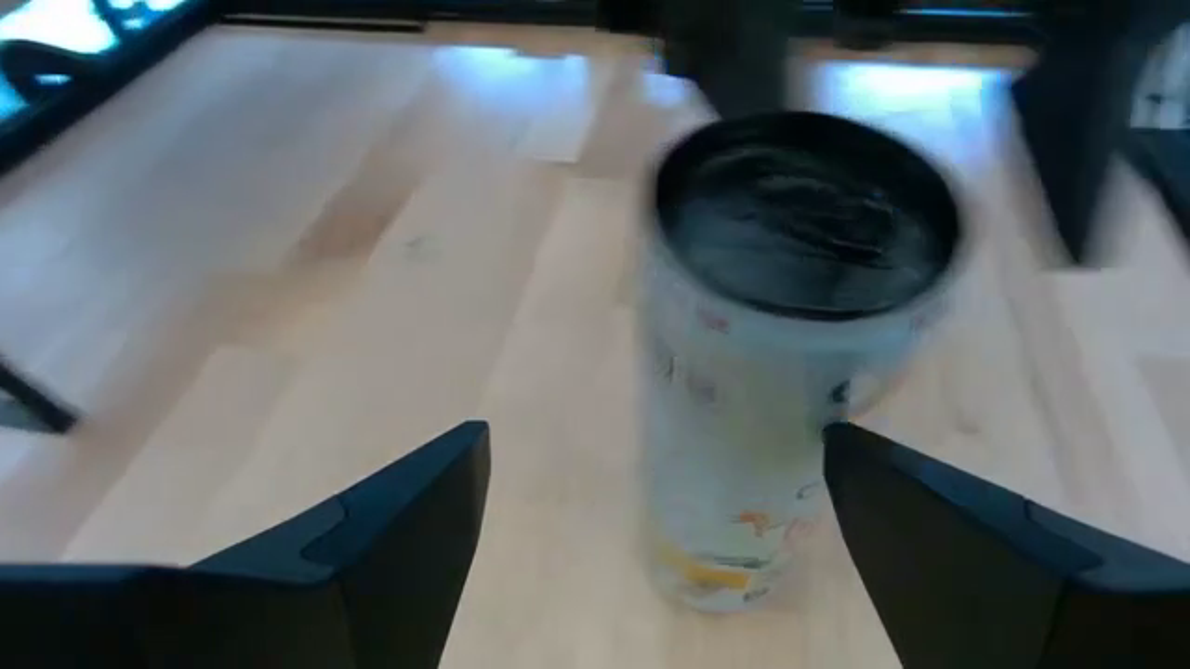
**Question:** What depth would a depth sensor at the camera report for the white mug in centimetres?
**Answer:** 11.0 centimeters

